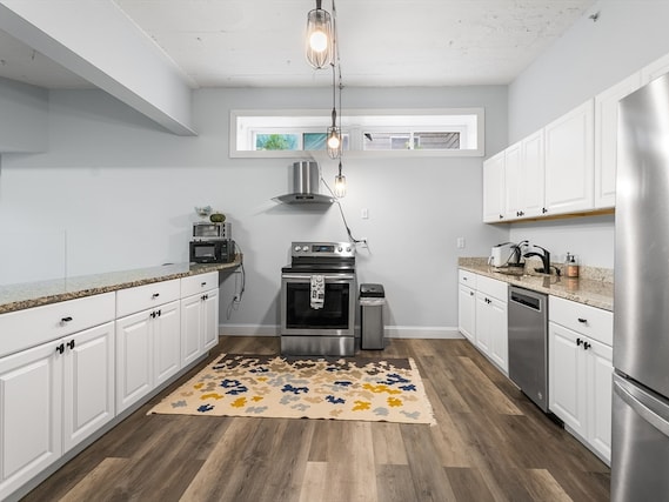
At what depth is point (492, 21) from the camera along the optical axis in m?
2.73

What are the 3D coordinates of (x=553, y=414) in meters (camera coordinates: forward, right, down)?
(2.08, 1.37, 1.03)

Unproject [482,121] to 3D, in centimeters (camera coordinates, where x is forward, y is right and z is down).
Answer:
(385, 171, -149)

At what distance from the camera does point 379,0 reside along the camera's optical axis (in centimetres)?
252

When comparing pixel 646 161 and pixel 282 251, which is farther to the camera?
pixel 282 251

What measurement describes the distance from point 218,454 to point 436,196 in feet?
10.7

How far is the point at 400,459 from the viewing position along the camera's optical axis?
5.71 feet

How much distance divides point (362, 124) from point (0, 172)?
4286mm

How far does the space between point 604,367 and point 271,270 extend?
10.6 feet

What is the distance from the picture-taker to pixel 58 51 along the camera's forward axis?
7.39 feet

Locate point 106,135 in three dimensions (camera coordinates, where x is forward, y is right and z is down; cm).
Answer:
(408, -265, -134)

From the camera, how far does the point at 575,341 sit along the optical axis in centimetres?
177

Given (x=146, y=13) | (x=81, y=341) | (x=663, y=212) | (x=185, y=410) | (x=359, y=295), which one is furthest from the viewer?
(x=359, y=295)

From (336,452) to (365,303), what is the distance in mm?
1818

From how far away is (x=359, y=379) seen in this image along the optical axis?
275 cm

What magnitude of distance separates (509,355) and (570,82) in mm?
2288

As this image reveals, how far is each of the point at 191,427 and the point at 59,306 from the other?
1012 millimetres

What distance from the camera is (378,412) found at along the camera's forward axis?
2.21 m

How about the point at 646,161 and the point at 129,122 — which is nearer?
the point at 646,161

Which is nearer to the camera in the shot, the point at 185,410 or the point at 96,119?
the point at 185,410

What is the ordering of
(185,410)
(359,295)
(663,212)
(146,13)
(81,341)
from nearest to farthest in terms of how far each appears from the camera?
(663,212), (81,341), (185,410), (146,13), (359,295)

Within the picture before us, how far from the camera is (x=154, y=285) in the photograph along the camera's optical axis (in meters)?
2.37

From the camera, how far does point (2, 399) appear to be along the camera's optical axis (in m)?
1.38
